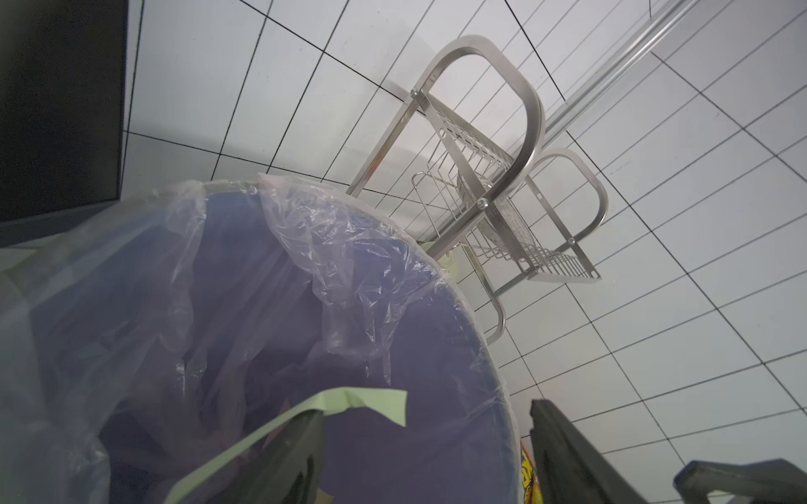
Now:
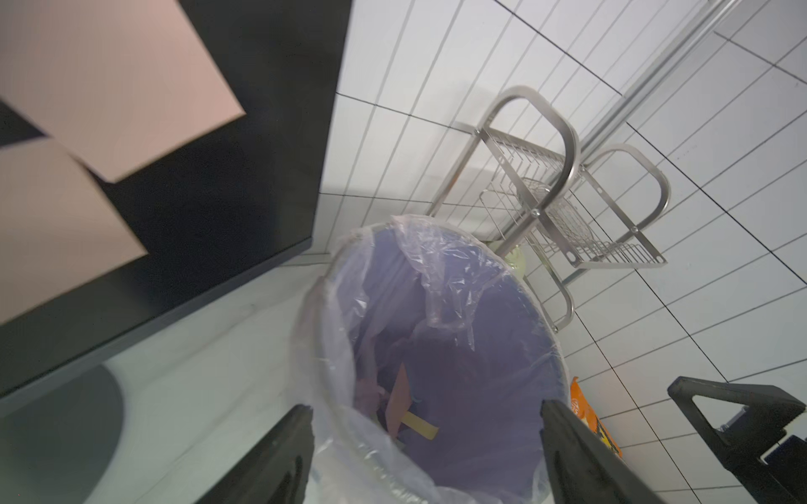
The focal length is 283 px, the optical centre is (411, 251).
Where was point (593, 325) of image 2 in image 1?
[521, 339]
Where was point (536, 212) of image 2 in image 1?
[484, 202]
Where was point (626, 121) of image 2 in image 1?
[565, 129]
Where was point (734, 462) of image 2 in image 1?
out of view
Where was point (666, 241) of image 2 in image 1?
[597, 256]
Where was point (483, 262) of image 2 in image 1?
[410, 264]
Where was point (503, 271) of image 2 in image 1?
[437, 279]
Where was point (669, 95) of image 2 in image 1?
[607, 108]
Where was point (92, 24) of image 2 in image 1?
out of view
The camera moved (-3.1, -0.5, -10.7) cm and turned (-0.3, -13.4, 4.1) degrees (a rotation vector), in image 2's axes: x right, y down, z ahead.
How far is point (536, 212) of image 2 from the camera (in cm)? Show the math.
Same point in image 1: (484, 202)
Lens distortion: small
Without the rotation = (484, 202) rotated by (0.3, 13.4, -4.1) degrees = (556, 188)
Disparity in y = 188 - 212 = -24 px
Pixels from centre = 188 - 251 = -63 px
Depth = (focal length × move down - pixels from centre × move ahead) / disparity = (283 × (-0.5) - (-63) × (-10.7)) / (-24) = (-141.5 - 674.1) / (-24) = -815.6 / (-24) = 34.0 cm
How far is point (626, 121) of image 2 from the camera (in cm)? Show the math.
Same point in image 1: (565, 129)
Lens distortion: small
Without the rotation = (565, 129) rotated by (0.3, 13.4, -4.1) degrees = (654, 90)
Disparity in y = 90 - 121 = -31 px
Pixels from centre = 90 - 251 = -161 px
Depth = (focal length × move down - pixels from centre × move ahead) / disparity = (283 × (-0.5) - (-161) × (-10.7)) / (-31) = (-141.5 - 1722.7) / (-31) = -1864.2 / (-31) = 60.1 cm
